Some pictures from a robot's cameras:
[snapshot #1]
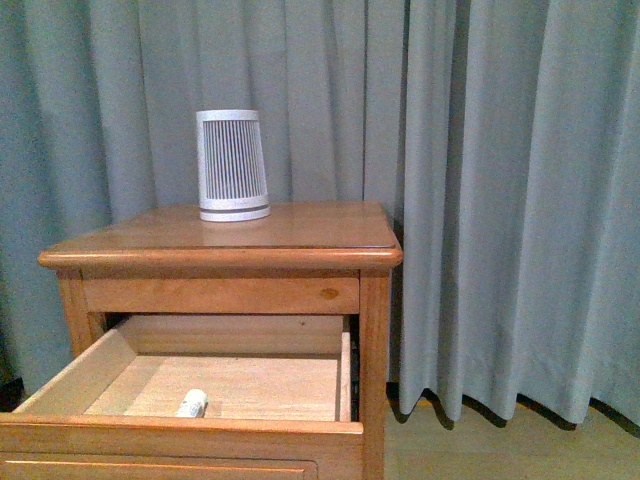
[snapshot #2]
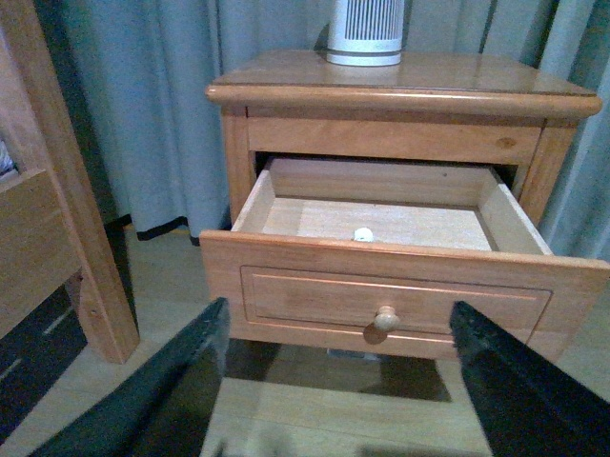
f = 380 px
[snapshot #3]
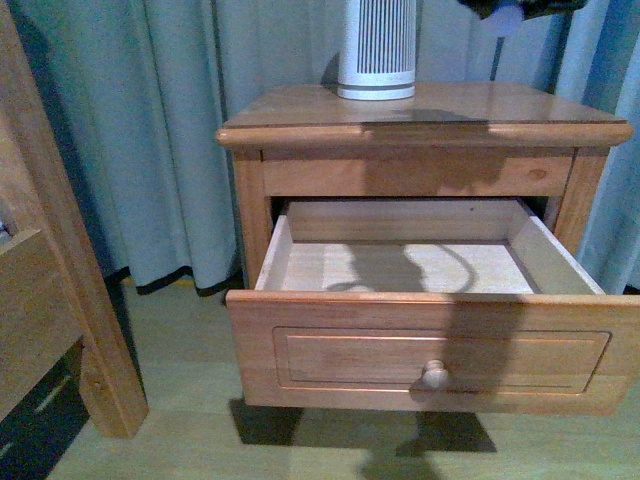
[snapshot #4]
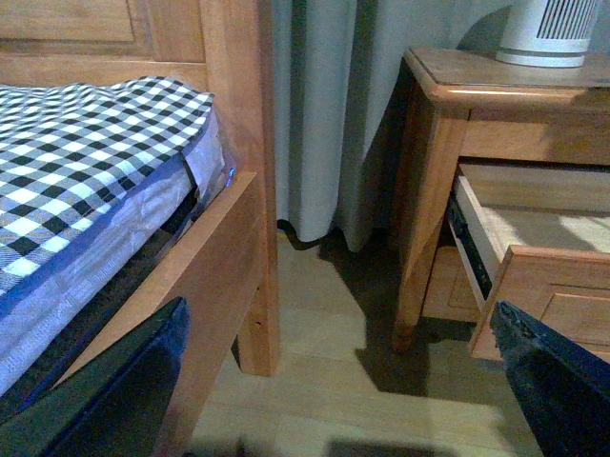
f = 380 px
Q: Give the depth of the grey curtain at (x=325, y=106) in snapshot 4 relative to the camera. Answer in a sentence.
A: The depth of the grey curtain at (x=325, y=106) in snapshot 4 is 0.79 metres.
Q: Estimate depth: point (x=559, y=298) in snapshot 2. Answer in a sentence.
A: Point (x=559, y=298) in snapshot 2 sits 0.34 metres from the camera.
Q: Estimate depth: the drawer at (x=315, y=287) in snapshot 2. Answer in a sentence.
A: The drawer at (x=315, y=287) in snapshot 2 appears at a camera distance of 0.38 metres.
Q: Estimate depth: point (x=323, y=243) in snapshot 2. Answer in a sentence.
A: Point (x=323, y=243) in snapshot 2 has a depth from the camera of 0.35 metres.
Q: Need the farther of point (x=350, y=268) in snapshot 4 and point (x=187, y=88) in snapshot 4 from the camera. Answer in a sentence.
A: Of point (x=350, y=268) in snapshot 4 and point (x=187, y=88) in snapshot 4, the more distant from the viewpoint is point (x=350, y=268) in snapshot 4.
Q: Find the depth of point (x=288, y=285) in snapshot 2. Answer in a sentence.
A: Point (x=288, y=285) in snapshot 2 lies at roughly 0.38 metres from the camera.
